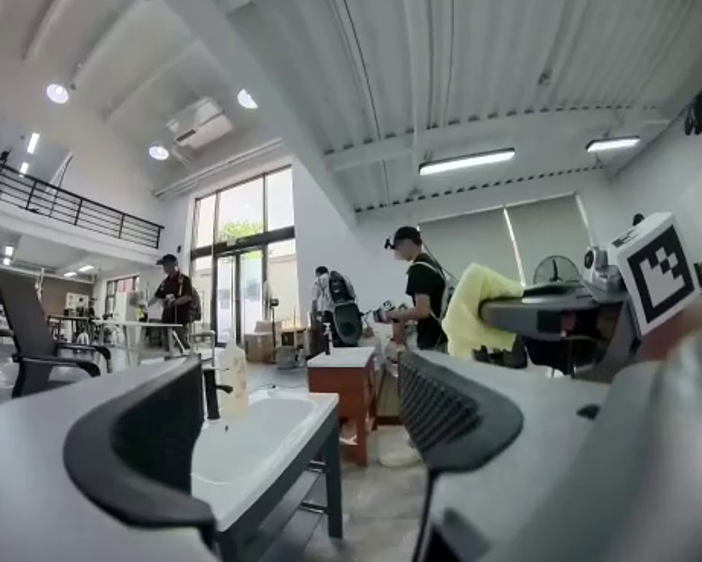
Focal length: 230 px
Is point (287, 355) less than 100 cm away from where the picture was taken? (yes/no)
no
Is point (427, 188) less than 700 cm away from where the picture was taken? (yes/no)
yes
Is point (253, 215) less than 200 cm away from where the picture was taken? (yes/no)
no
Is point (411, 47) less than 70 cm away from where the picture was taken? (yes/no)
no
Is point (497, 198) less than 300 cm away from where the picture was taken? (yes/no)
no
